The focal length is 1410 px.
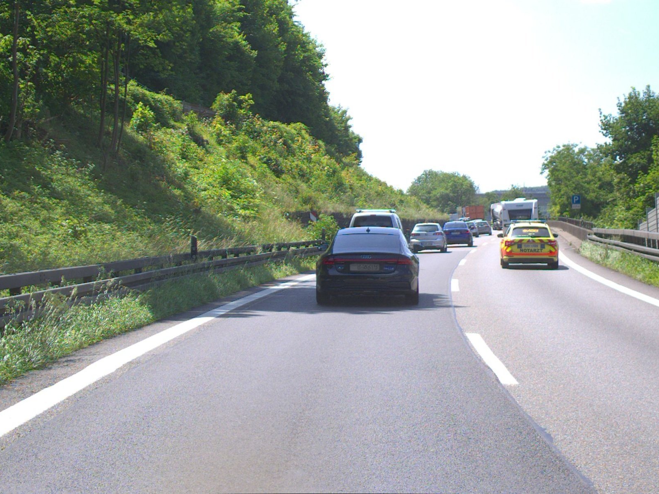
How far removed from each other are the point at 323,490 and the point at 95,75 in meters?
42.7

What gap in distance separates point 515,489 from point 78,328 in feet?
32.2

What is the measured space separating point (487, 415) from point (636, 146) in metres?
66.6

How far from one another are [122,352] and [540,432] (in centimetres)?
698

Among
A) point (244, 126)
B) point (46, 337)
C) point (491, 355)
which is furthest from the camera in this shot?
point (244, 126)

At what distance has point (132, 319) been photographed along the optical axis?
1918cm

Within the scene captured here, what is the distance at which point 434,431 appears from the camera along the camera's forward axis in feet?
34.6

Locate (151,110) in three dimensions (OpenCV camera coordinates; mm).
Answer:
(-6920, -5294, 54880)

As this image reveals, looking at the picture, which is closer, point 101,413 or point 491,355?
point 101,413

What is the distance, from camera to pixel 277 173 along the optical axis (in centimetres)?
6007

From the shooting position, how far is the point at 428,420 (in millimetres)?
10871

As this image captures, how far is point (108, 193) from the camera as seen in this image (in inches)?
1687

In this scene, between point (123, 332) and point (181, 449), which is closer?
point (181, 449)

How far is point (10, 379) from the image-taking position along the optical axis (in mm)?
12773

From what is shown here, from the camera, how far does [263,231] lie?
4521 cm

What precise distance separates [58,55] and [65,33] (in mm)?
2259

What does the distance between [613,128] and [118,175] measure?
38982 millimetres

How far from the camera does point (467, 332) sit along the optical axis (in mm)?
19676

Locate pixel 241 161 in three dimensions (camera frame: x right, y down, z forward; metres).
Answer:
(-3.67, -3.56, 59.15)

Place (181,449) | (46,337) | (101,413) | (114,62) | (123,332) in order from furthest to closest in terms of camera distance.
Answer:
(114,62) > (123,332) > (46,337) > (101,413) > (181,449)

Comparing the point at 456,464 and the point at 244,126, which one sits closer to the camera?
the point at 456,464

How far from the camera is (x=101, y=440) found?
9806mm

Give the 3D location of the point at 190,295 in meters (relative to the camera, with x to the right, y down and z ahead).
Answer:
(-2.37, 0.82, 23.98)
